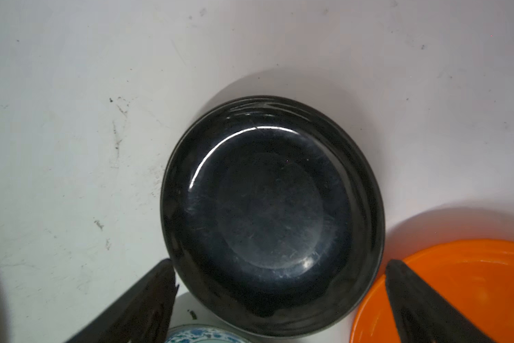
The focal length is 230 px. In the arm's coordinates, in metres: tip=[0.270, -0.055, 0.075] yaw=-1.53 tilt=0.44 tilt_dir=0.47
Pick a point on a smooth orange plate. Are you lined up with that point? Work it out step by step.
Smooth orange plate: pixel (479, 292)
Spot straight below the gripper: (296, 211)
Offset right in the image ≈ 0.111 m
Offset up in the image ≈ -0.036 m
Image right, in the arm's axes = (cos(yaw), sin(yaw)) = (cos(-1.53), sin(-1.53)) = (0.041, -0.999)
Image up, in the arm's axes = (-sin(yaw), cos(yaw)) = (0.999, 0.041)
Move = offset right × image right + offset up × image up = 0.111 × (0.041, -0.999) + (-0.036) × (0.999, 0.041) = (-0.031, -0.112) m
New position = tip + move = (0.270, -0.055) + (-0.031, -0.112) = (0.239, -0.167) m
Distance to move = √((-0.031)² + (-0.112)²) = 0.116 m
Lined up (within 0.02 m)? 0.116 ≥ 0.02, so no
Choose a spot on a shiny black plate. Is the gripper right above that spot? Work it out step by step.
Shiny black plate: pixel (265, 206)
Spot straight below the gripper: (296, 211)
Offset right in the image ≈ -0.022 m
Offset up in the image ≈ 0.001 m
Image right, in the arm's axes = (cos(yaw), sin(yaw)) = (cos(-1.53), sin(-1.53)) = (0.041, -0.999)
Image up, in the arm's axes = (-sin(yaw), cos(yaw)) = (0.999, 0.041)
Move = offset right × image right + offset up × image up = -0.022 × (0.041, -0.999) + 0.001 × (0.999, 0.041) = (0.000, 0.022) m
New position = tip + move = (0.270, -0.055) + (0.000, 0.022) = (0.270, -0.033) m
Distance to move = √(0.000² + 0.022²) = 0.022 m
Lined up (within 0.02 m)? 0.022 ≥ 0.02, so no
